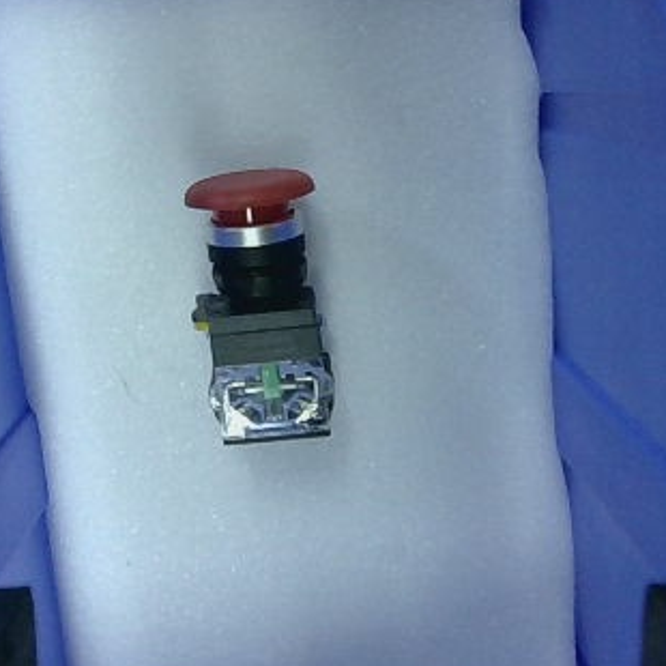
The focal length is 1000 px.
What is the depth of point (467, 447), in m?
0.326
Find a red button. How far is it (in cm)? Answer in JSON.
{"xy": [248, 196], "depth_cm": 28.1}
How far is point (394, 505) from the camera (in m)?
0.329
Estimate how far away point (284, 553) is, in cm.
33.2
